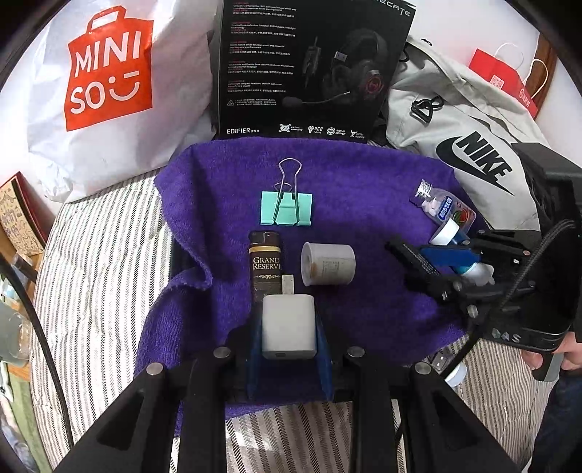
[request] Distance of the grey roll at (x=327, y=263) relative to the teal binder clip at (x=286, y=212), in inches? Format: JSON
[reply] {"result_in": 2.4}
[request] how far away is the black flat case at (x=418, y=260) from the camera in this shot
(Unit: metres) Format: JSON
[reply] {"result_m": 0.170}
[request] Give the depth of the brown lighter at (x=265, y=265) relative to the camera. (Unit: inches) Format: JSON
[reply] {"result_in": 5.9}
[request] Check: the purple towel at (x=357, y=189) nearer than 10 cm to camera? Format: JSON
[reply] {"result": false}
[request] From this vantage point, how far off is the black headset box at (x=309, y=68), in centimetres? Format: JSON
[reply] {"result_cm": 18.2}
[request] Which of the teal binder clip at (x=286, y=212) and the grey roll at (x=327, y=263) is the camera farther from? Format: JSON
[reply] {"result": "teal binder clip"}
